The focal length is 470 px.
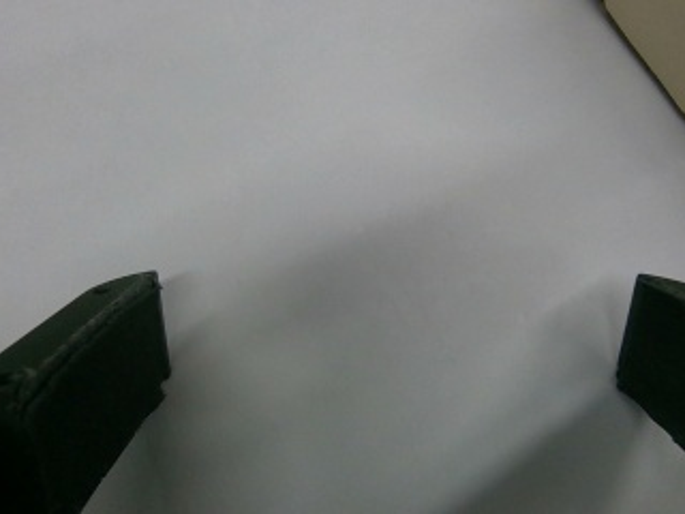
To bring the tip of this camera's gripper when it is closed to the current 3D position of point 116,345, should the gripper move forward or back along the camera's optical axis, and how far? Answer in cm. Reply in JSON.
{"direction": "back", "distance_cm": 4.1}

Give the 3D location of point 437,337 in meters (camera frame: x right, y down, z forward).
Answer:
(0.022, 0.018, 0.105)

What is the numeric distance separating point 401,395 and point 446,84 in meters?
0.090

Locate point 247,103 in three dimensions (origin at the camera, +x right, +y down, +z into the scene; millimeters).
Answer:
(-27, -44, 135)

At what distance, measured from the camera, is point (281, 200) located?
0.398 ft

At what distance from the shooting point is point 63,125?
13.4 centimetres

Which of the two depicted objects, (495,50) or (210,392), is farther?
(495,50)

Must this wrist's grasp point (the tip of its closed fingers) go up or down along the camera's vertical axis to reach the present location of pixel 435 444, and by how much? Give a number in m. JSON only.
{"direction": "down", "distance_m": 0.032}

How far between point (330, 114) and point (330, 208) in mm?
31

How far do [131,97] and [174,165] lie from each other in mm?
29

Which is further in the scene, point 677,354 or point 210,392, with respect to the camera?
point 210,392

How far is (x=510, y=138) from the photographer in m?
0.127

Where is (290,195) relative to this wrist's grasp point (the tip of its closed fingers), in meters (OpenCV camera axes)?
(-0.025, -0.023, 0.008)

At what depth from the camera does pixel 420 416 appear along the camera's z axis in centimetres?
9.9

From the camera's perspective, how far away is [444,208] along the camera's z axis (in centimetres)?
11.9

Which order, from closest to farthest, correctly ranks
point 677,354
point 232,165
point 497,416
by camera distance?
point 677,354, point 497,416, point 232,165

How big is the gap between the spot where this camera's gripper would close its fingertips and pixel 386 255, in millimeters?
8

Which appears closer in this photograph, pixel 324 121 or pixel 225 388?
pixel 225 388

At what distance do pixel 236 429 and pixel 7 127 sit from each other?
0.110 meters

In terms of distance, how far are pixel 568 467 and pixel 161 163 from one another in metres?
0.122

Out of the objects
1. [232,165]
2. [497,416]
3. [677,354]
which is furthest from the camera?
[232,165]

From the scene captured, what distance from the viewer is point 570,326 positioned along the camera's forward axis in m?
0.105

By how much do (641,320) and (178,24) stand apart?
0.151 meters

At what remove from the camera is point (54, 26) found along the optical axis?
149 millimetres

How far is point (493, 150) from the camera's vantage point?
12.6 centimetres

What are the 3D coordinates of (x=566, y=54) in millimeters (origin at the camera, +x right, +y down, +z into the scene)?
(68, -62, 139)

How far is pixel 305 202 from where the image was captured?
121 mm
